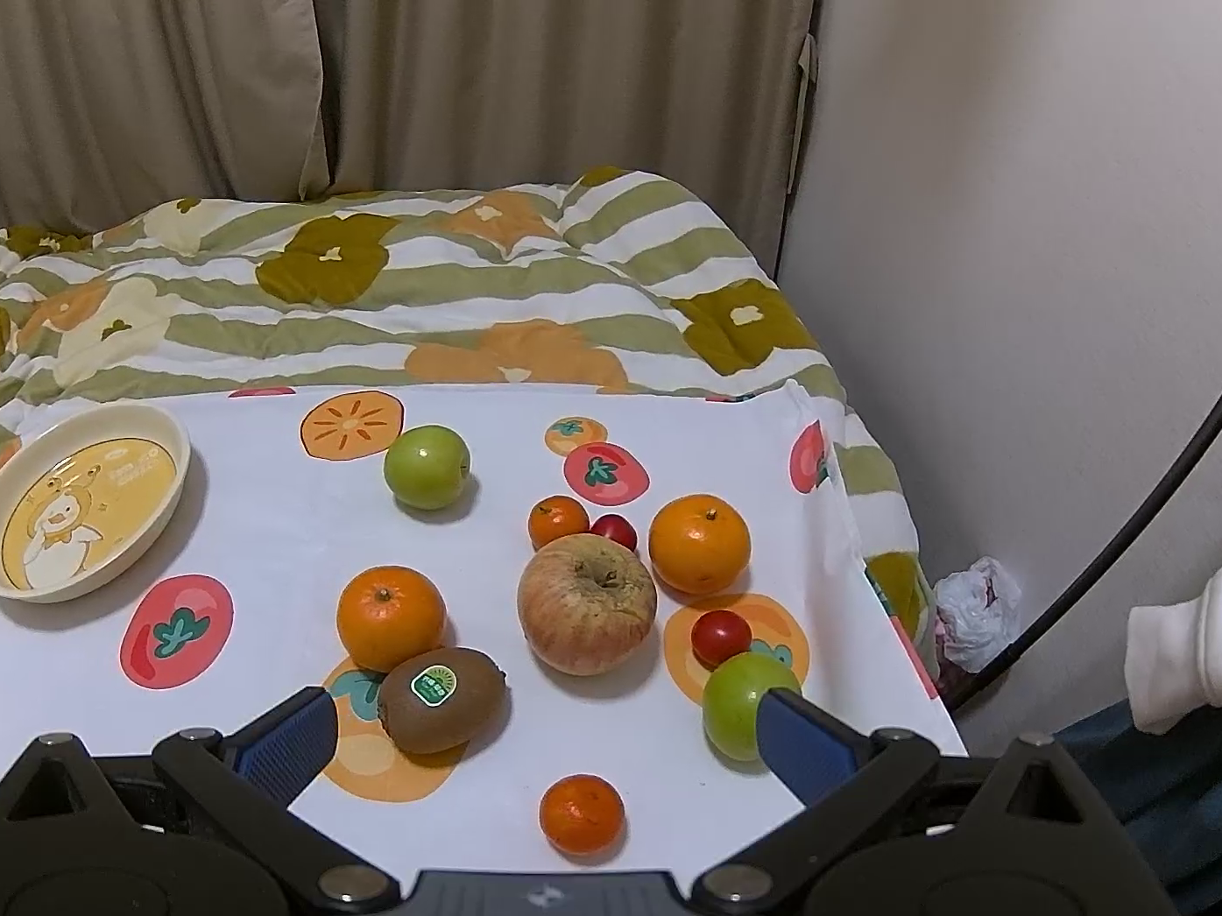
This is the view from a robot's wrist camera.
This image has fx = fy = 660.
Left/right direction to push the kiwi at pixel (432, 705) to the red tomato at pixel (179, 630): left.
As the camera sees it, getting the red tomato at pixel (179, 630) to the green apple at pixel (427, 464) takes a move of 15 cm right, 10 cm up and 5 cm forward.
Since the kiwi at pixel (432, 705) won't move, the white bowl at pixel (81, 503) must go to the right in the image to meet it.
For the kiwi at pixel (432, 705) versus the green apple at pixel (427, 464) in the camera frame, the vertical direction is down.
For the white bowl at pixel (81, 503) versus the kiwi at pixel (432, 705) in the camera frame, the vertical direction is up.
